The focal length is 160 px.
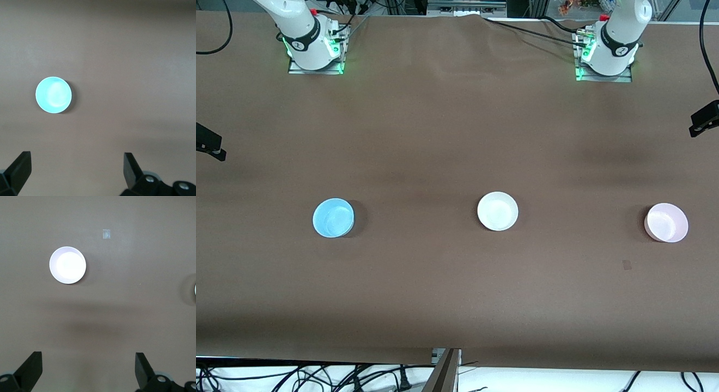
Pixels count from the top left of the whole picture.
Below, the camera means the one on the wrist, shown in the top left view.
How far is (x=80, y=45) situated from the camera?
534mm

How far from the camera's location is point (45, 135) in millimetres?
564

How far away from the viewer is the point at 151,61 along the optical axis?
53.4cm

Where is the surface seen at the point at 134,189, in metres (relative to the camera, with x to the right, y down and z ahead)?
(0.022, 0.055, 0.095)

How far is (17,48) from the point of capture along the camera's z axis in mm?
539

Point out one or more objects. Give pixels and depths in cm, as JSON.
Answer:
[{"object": "blue bowl", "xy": [53, 94], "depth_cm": 54.7}]

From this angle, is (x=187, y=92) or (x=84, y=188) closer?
(x=187, y=92)

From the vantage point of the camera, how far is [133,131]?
1.817 feet

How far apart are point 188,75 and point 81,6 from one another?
1.385ft

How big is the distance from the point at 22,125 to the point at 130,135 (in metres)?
0.393

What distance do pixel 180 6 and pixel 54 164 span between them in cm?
68.7

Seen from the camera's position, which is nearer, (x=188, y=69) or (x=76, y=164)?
(x=188, y=69)

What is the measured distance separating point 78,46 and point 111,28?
0.125m

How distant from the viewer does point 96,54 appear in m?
0.535

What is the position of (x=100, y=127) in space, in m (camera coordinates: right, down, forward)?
(0.009, 0.104, 0.556)

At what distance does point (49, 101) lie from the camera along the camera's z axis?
1.796ft

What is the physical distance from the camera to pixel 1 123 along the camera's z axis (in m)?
0.563
